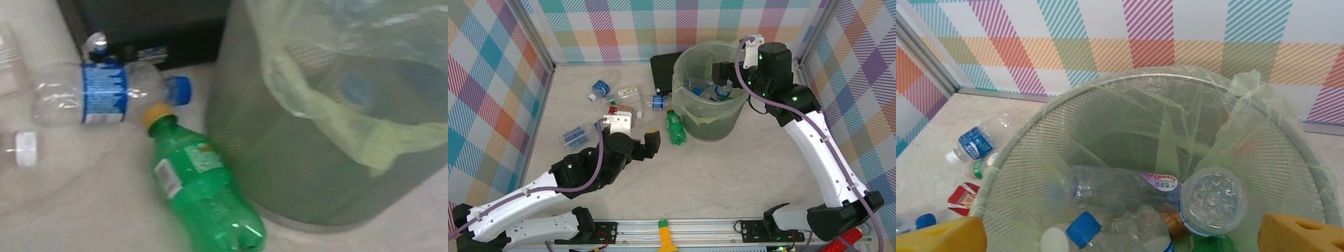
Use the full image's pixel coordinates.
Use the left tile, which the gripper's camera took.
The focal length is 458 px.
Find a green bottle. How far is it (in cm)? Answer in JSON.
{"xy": [211, 198], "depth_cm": 37.1}
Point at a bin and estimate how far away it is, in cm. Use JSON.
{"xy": [309, 156], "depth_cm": 33.3}
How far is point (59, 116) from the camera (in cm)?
42.1
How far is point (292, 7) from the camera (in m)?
0.229
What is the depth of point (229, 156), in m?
0.411
